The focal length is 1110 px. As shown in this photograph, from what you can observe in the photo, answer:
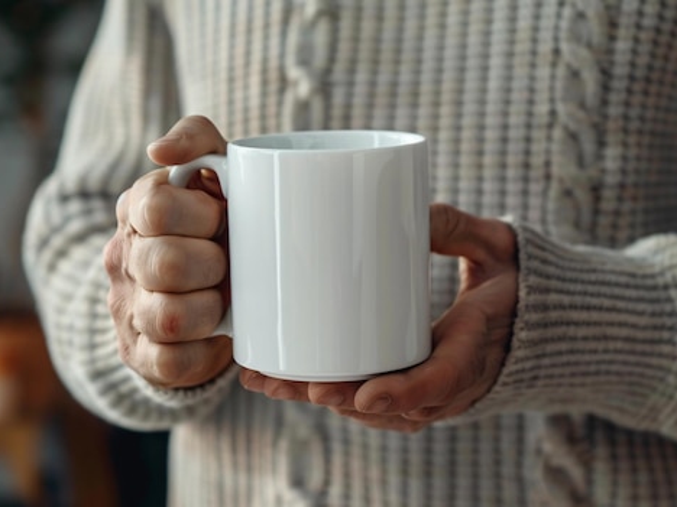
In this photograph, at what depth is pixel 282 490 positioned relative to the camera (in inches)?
30.7

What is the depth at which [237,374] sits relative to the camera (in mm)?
777

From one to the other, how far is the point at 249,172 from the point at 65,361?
0.34 metres

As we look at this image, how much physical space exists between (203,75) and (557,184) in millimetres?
262

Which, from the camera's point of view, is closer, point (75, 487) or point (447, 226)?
point (447, 226)

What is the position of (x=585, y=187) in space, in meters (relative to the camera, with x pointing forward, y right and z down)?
(0.72, 0.16, -0.04)

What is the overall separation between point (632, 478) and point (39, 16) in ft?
5.23

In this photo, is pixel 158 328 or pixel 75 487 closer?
pixel 158 328

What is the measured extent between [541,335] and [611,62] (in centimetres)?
21

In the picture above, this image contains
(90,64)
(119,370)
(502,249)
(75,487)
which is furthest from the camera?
(75,487)

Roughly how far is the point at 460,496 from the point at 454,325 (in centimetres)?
23

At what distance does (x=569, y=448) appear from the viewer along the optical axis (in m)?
0.73

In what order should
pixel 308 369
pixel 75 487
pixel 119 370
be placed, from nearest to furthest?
1. pixel 308 369
2. pixel 119 370
3. pixel 75 487

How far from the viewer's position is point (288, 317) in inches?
19.3

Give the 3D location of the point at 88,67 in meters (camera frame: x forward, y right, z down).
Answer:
(0.93, -0.21, -0.16)

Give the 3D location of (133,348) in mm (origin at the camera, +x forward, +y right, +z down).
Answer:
(564, -104, 48)

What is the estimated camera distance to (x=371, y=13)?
744 millimetres

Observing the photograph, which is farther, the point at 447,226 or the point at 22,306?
the point at 22,306

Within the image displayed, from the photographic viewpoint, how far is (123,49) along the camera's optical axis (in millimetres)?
846

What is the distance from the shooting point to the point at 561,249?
2.02 feet

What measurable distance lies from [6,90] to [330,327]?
1727 mm

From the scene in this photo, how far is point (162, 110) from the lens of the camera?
33.3 inches

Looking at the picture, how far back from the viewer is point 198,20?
791 millimetres
